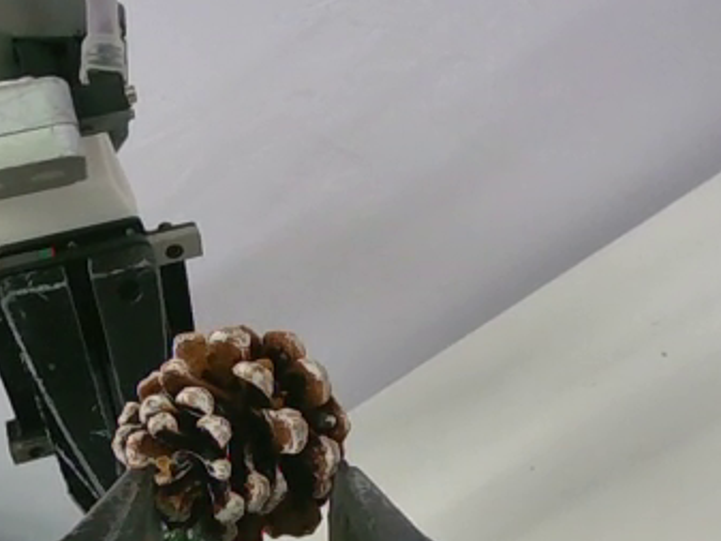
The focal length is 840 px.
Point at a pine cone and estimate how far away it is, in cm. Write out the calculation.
Pixel: (236, 424)
Edge pixels: (200, 526), (268, 332)
Apparent span = sqrt((268 - 200)^2 + (526 - 332)^2) = 206 px
Physical span ≈ 3.7 cm
Distance from the camera = focal length * physical span / apparent span = 840 * 3.7 / 206 = 15.1 cm
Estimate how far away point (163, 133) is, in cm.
74.8
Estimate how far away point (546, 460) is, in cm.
65.9
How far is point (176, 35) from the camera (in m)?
0.71
